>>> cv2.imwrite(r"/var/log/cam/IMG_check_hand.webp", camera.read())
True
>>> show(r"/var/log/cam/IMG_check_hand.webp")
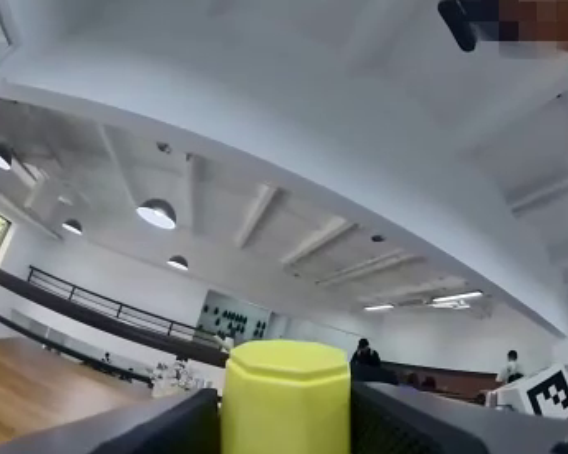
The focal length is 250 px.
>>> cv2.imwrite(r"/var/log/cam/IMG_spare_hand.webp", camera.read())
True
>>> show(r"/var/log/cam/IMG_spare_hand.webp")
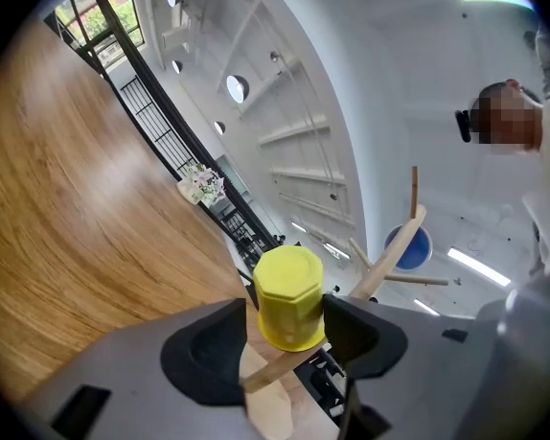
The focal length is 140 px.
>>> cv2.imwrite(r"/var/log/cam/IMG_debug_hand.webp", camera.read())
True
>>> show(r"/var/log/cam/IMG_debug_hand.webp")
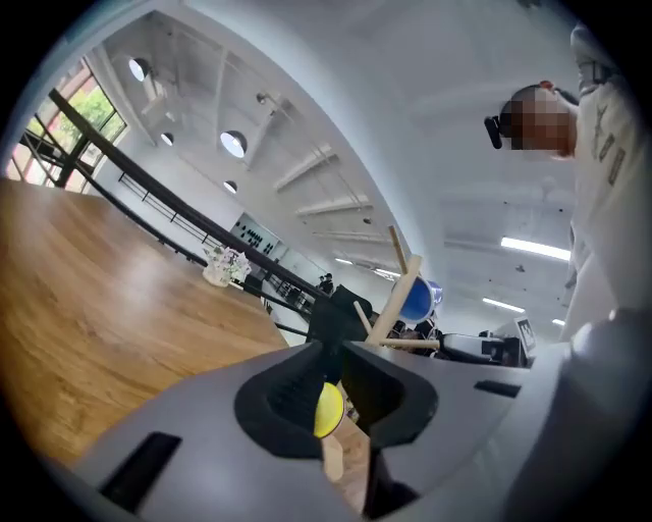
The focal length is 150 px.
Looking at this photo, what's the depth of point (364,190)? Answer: About 1.59m
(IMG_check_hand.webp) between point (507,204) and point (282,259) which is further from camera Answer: Point (282,259)
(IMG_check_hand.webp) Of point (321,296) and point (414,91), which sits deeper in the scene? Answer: Point (321,296)
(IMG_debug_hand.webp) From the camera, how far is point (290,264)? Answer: About 6.96m
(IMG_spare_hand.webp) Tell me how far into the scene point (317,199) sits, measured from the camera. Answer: About 5.33m
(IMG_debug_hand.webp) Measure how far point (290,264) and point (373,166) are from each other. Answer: About 6.09m
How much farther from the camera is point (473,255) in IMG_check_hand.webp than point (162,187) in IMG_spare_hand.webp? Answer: 1.67m
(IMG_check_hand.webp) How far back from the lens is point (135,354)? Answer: About 5.43m
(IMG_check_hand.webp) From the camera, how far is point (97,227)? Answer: About 5.96m
